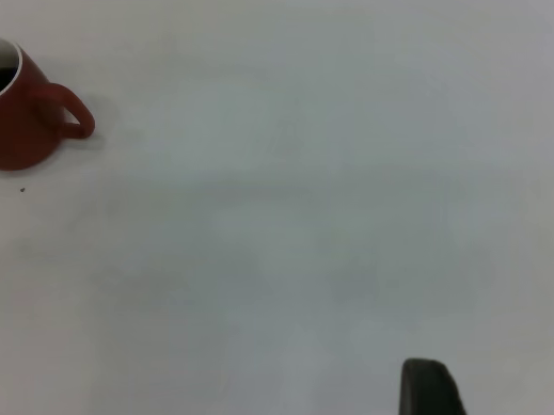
Prompt: From where this photo was taken, how far away is the cup, in inches? Format: JSON
Response: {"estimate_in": 21.5}

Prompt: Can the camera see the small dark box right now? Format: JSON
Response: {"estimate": false}

